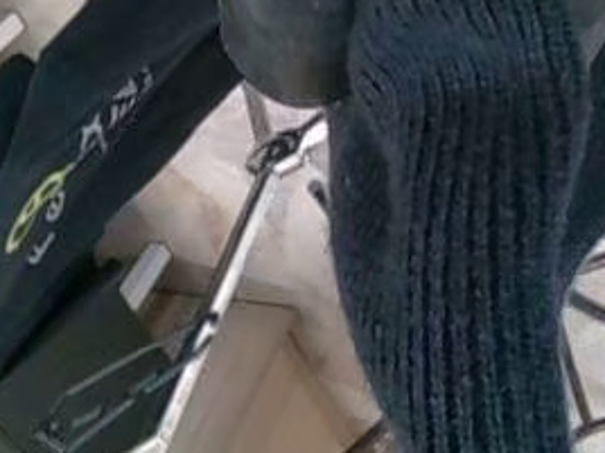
Prompt: How much distance separates the camera from the surface at column 274, row 57, in cm?
Response: 8.1 centimetres

Prompt: Range to the surface at column 524, row 305, in cm?
Response: 6.5 centimetres

Prompt: How far is the surface at column 477, row 343 away from the surface at column 274, row 57, in cm?
Response: 3.2 centimetres

Prompt: Which sits in front relative to the camera, the surface at column 220, row 291 or the surface at column 477, row 343?
Response: the surface at column 477, row 343

Prompt: Find the real distance, not the image one, between the surface at column 524, row 305 and the surface at column 220, row 291. Measure in cm.
Response: 101.6 centimetres

